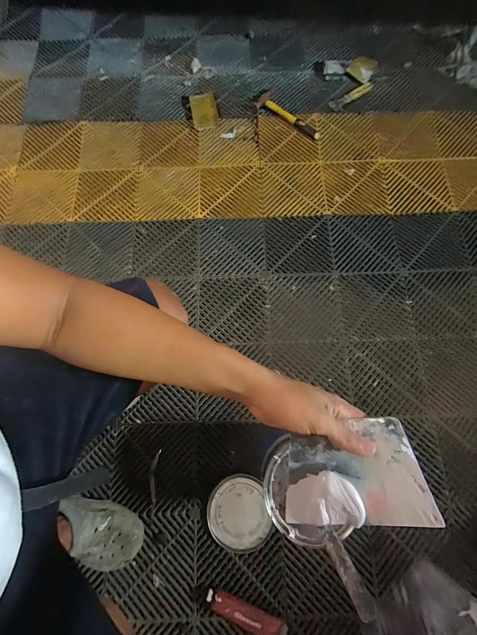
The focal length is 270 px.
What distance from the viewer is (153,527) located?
2.049 ft

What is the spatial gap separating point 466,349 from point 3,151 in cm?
154.4

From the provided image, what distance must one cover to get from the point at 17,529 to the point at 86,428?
0.112 meters

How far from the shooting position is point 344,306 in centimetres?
75.6

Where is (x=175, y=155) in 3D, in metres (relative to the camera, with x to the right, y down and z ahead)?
(-0.213, -0.550, 0.905)

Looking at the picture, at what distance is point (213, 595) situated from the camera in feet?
1.874

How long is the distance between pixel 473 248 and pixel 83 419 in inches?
41.63

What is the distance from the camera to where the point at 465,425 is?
67.0cm

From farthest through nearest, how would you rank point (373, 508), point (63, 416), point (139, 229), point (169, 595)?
point (139, 229)
point (169, 595)
point (63, 416)
point (373, 508)

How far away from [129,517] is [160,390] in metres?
0.283

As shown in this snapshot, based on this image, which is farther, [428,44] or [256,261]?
[428,44]

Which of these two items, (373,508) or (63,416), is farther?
(63,416)

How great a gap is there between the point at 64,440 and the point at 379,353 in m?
0.714

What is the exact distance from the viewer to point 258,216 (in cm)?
84.6

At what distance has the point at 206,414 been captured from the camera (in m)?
0.685

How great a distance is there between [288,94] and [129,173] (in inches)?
24.85

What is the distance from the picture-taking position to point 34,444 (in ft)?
1.139

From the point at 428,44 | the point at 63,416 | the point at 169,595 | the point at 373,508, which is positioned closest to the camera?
the point at 373,508

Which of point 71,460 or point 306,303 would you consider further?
point 306,303

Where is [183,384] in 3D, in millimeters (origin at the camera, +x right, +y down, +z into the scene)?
(-64, 78, 310)

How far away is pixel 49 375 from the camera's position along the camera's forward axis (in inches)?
13.42

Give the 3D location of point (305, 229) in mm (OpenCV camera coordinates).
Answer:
(206, -272, 820)

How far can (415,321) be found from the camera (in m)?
0.743
